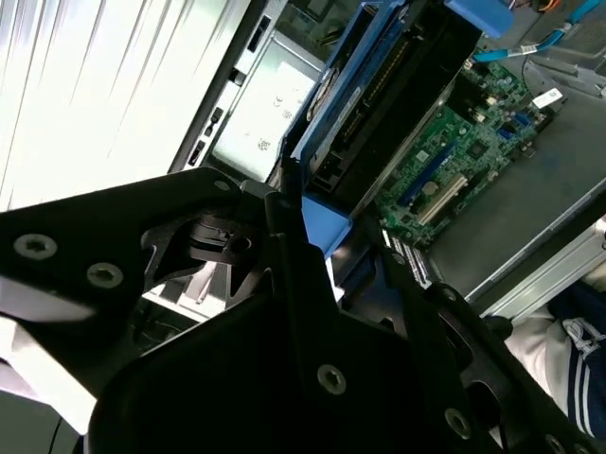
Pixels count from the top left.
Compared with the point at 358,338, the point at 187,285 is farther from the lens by 0.54 m.
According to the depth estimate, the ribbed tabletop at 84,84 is 0.30 m from the camera.
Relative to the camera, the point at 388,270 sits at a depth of 0.11 m.
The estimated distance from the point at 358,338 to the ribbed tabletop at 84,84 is 0.32 m.
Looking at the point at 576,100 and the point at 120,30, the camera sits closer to the point at 120,30.
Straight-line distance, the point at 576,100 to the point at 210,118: 0.42 m.
